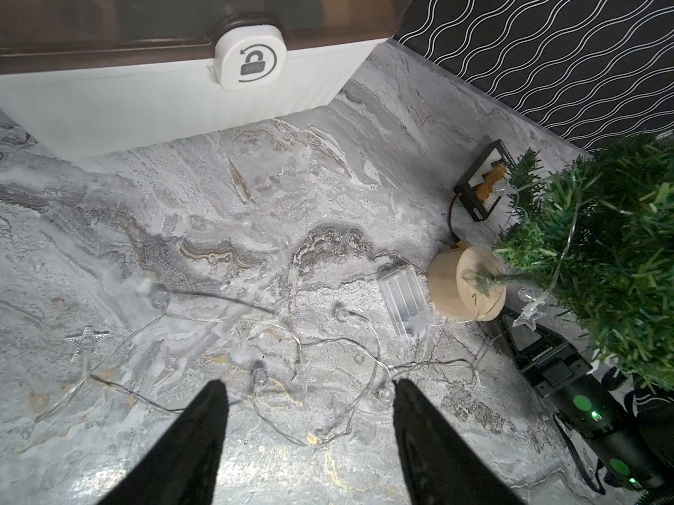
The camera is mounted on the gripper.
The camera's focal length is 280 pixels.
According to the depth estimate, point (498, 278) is 375 mm from the camera.
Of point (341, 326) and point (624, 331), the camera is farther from point (341, 326).
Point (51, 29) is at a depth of 126 mm.
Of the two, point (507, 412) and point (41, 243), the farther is point (507, 412).
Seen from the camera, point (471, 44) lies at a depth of 496 mm.
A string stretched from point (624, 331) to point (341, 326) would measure 237 mm.
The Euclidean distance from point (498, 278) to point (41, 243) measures 484 mm.
